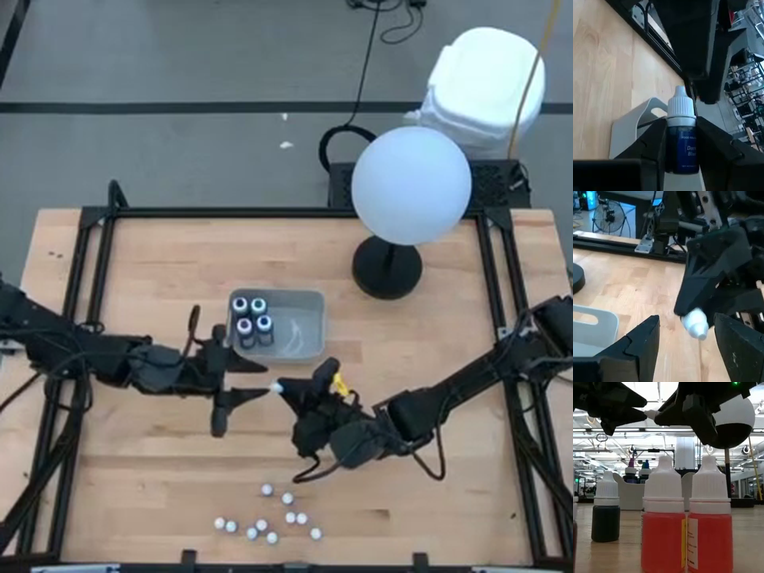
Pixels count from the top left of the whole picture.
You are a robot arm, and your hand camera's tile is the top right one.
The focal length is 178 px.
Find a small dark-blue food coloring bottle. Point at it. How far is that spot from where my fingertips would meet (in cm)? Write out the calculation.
Where the fingertips would meet: pixel (680, 123), depth ≈ 10.9 cm
Small dark-blue food coloring bottle: pixel (681, 144), depth ≈ 8.6 cm
Forward = object depth − fingertip depth = 8.6 − 10.9 = -2.3 cm
Right of the fingertips ≈ -0.2 cm
Down from the fingertips ≈ 0.6 cm
Straight-line distance = √(forward² + right² + down²) = √((-2.3)² + (-0.2)² + 0.6²) = 2.4 cm
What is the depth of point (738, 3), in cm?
15.0
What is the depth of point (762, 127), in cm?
367.6
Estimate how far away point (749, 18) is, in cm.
479.4
